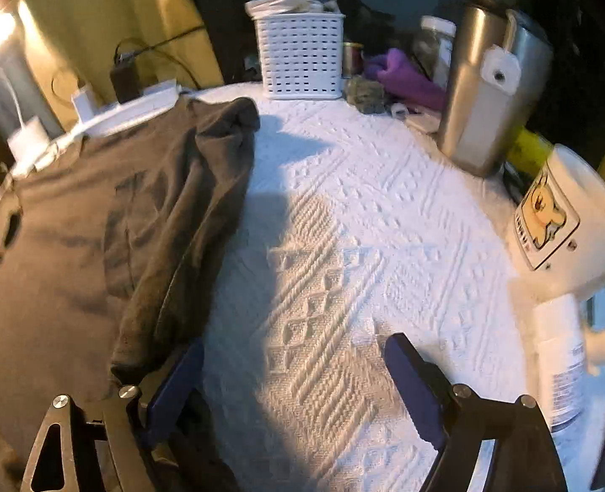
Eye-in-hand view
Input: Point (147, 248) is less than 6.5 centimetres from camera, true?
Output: No.
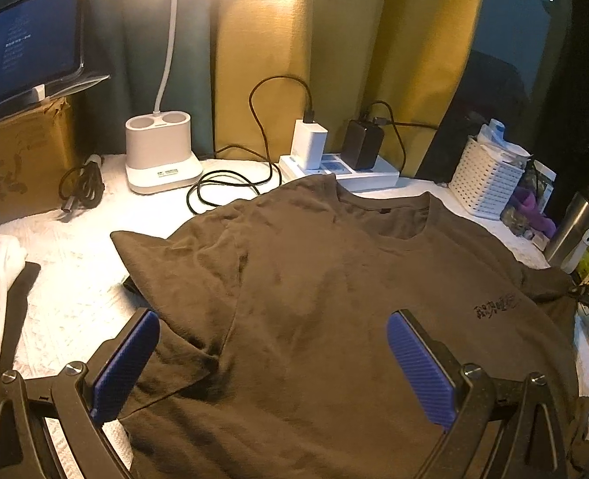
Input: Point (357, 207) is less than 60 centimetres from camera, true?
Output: Yes.
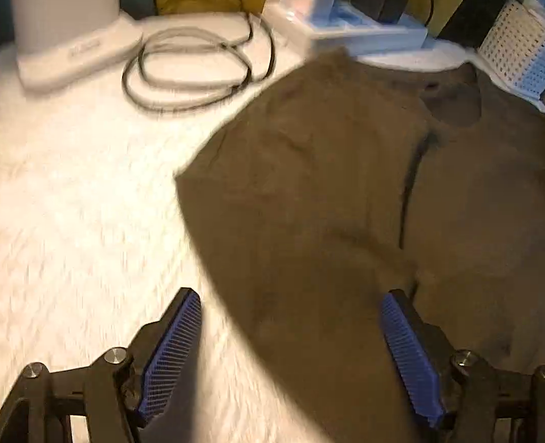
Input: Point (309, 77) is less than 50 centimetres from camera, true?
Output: Yes.
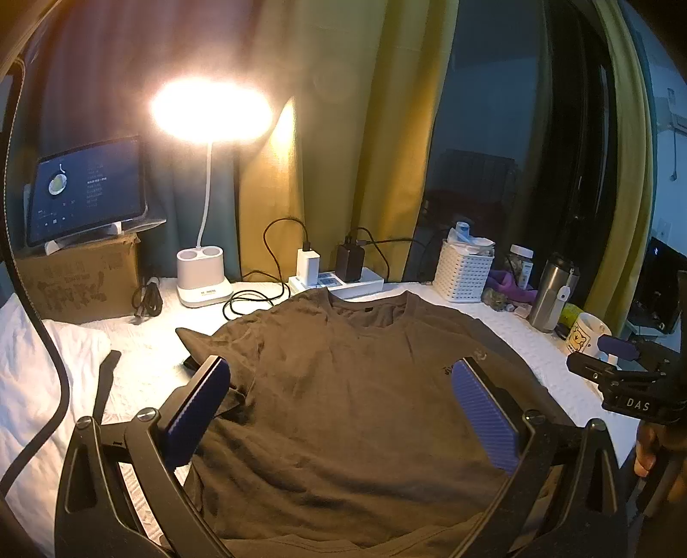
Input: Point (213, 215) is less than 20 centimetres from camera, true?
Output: No.
